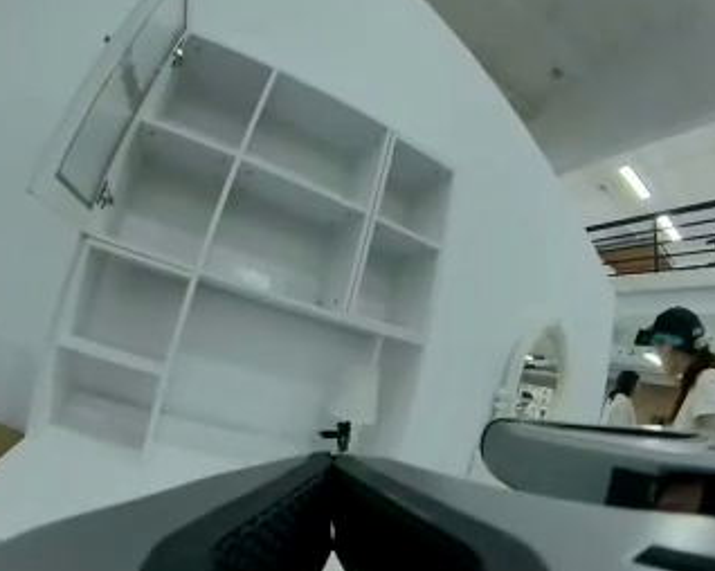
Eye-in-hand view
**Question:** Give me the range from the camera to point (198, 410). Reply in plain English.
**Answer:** Close to 956 millimetres.

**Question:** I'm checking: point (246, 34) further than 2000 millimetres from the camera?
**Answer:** no

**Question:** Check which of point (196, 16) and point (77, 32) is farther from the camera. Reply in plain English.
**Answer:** Point (196, 16), I'd say.

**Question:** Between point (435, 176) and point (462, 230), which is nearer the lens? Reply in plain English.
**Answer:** The closer one is point (435, 176).

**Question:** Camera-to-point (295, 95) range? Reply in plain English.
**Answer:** I'd say 984 millimetres.

